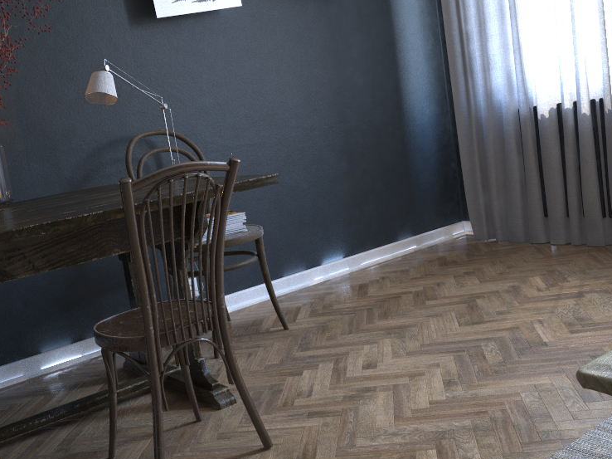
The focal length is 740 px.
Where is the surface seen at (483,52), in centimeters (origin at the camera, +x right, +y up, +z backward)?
(97, 97, -408)

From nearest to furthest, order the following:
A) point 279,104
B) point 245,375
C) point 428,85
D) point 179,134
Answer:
point 245,375, point 179,134, point 279,104, point 428,85

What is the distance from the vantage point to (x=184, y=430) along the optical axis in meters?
2.23

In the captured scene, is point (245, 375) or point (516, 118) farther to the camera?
point (516, 118)

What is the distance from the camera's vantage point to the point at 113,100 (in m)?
2.65

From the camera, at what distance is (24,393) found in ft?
9.14

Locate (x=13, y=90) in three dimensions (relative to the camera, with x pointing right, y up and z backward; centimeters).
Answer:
(-118, 56, -293)

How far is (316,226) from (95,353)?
53.7 inches

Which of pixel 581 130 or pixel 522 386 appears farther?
pixel 581 130

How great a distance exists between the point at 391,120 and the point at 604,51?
1.19 metres

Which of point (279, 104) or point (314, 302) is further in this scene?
point (279, 104)

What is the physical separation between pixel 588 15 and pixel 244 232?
6.64 ft

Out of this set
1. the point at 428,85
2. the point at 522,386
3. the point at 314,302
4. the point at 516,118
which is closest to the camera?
the point at 522,386

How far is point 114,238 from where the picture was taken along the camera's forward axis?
7.09 feet

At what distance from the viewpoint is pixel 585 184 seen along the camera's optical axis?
374cm

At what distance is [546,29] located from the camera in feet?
12.4

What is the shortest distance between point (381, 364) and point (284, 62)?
6.03 feet

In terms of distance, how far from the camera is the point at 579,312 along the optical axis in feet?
9.23

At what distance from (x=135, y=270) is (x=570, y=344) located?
1.51 metres

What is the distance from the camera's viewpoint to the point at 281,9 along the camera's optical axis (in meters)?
3.75

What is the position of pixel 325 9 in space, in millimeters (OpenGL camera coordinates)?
(103, 1173, -3933)

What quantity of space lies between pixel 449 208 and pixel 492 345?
2.10m

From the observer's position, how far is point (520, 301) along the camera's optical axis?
3055 mm
